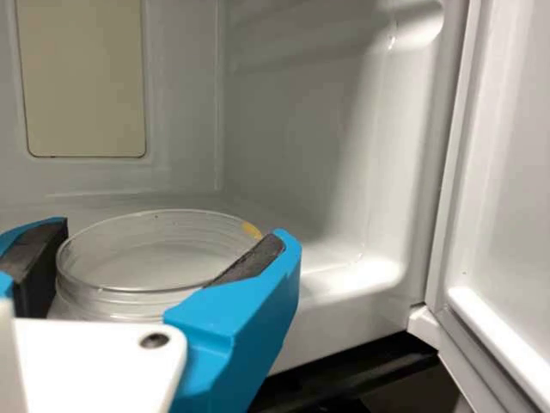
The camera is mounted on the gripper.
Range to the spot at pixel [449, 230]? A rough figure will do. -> roughly 19 cm
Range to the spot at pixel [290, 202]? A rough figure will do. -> roughly 31 cm
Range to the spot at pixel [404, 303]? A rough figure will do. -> roughly 21 cm
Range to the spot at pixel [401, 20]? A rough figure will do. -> roughly 20 cm
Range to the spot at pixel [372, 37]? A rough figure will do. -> roughly 22 cm
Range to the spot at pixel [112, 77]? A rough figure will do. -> roughly 36 cm
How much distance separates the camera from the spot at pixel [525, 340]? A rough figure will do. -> roughly 16 cm
